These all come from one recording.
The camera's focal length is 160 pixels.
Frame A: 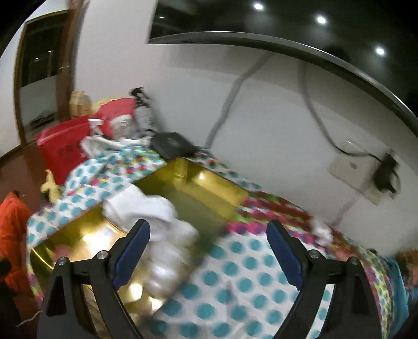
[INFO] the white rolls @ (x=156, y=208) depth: 17.1 cm
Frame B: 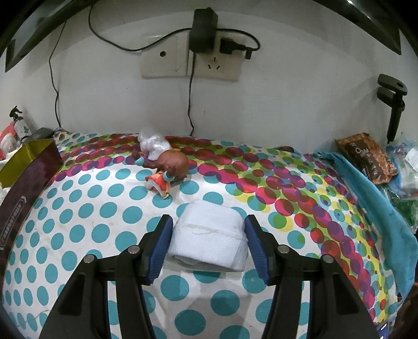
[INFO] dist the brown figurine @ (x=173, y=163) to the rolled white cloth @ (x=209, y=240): 10.9 cm
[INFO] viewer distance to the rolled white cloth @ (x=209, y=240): 9.9 cm
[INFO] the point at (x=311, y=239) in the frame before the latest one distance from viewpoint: 26.5 cm
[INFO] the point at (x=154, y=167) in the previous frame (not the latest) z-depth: 35.6 cm
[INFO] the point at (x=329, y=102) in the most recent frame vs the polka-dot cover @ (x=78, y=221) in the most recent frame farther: the point at (x=329, y=102) in the most recent frame
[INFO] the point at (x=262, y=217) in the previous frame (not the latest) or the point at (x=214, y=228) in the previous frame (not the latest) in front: the point at (x=214, y=228) in the previous frame (not the latest)
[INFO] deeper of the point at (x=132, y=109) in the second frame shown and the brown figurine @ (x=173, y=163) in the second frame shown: the point at (x=132, y=109) in the second frame shown
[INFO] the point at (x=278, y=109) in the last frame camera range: 24.9 cm
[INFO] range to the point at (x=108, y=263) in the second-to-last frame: 6.2 cm
